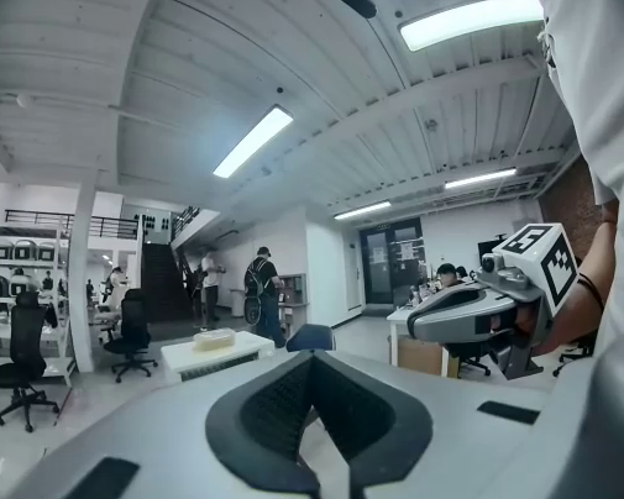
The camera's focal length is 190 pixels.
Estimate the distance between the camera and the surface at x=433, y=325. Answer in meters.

0.15 meters, roughly.

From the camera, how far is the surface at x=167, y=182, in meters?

Approximately 2.62 meters.

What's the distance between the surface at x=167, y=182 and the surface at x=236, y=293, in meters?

Around 2.85 meters.

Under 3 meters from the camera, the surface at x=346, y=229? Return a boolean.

False

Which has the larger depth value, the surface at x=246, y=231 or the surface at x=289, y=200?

The surface at x=246, y=231 is further.

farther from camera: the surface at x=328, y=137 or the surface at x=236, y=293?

The surface at x=236, y=293 lies farther out.

